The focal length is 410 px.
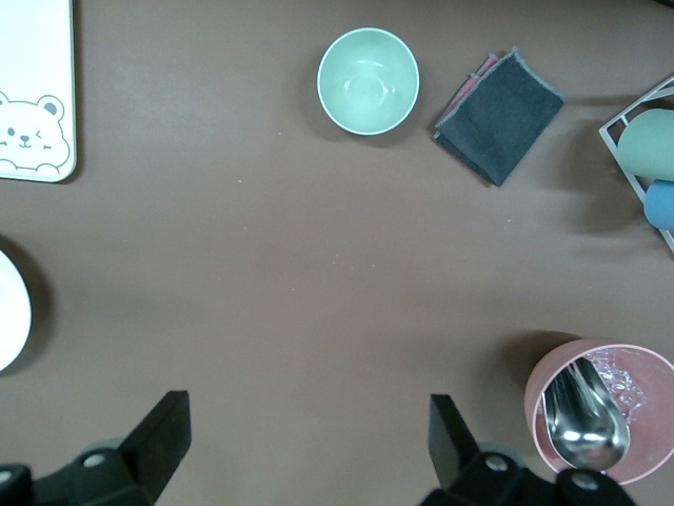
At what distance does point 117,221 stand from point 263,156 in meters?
0.223

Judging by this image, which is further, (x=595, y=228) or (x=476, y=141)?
(x=595, y=228)

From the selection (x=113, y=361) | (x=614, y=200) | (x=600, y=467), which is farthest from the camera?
(x=113, y=361)

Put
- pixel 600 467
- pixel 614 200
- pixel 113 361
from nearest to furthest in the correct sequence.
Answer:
1. pixel 600 467
2. pixel 614 200
3. pixel 113 361

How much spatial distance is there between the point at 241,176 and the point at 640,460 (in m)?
0.657

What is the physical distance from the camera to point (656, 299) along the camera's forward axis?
58.0 centimetres

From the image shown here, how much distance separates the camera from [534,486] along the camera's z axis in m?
0.102

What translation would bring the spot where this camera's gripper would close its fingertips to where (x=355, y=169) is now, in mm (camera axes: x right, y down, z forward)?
(32, -174, 384)

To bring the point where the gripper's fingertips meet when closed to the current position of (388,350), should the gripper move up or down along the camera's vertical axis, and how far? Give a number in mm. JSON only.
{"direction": "down", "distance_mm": 79}

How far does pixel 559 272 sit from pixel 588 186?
12.4 cm

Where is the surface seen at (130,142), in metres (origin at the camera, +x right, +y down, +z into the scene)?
(-0.280, -0.149, 0.540)

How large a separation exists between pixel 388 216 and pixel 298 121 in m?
0.173

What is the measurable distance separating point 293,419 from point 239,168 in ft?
1.223

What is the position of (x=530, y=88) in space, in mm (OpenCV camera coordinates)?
(246, -215, 521)

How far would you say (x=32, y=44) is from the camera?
0.516 meters

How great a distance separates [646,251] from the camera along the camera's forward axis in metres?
0.568

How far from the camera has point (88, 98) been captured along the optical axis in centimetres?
53.0

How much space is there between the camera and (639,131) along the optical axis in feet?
1.558

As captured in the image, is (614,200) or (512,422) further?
(512,422)

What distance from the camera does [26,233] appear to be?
0.561 metres

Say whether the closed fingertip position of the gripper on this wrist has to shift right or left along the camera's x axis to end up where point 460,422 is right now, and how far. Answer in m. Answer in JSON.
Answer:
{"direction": "right", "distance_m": 0.048}

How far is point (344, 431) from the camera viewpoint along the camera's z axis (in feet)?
2.009

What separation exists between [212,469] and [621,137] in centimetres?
73.2

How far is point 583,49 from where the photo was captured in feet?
1.710

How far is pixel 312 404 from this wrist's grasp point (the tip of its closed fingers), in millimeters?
471

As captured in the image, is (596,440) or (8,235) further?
(8,235)

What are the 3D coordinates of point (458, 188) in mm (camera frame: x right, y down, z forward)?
(161, -90, 552)
